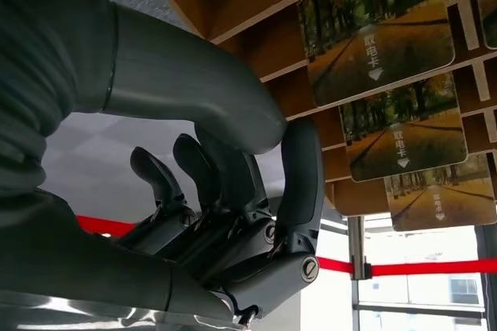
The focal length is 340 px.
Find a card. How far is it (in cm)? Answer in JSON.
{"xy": [376, 41], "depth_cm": 12.7}
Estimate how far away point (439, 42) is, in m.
0.12
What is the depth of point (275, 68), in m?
0.16
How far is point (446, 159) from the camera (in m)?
0.15
